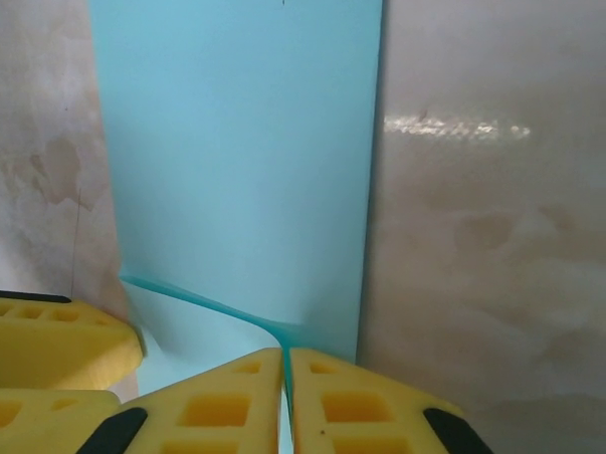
Forward gap along the gripper's axis between gripper tips and the sheet at pixel x=234, y=123? Round it. About 3 centimeters, forward only.
Teleop check: in the wrist view, should I jog up or down to line up with the sheet at pixel x=234, y=123, and how far? Round it. You need 5 centimeters up.
Looking down from my wrist, is the sheet at pixel x=234, y=123 off to my left? True or false? True
